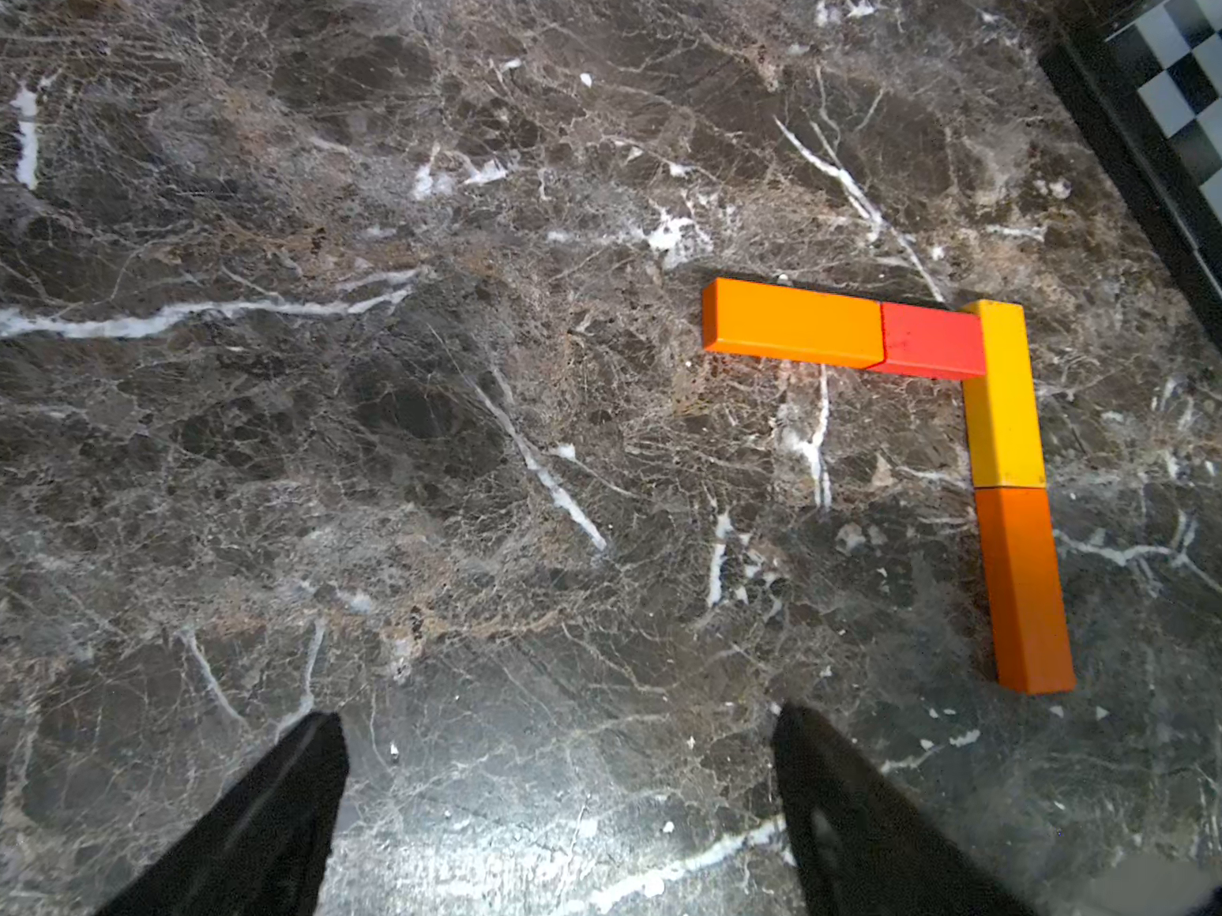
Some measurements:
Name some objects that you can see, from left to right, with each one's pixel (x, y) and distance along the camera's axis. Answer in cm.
1. orange block: [740, 317], 24.3 cm
2. red block: [922, 342], 26.4 cm
3. yellow block: [1005, 441], 26.6 cm
4. orange block: [1030, 631], 25.2 cm

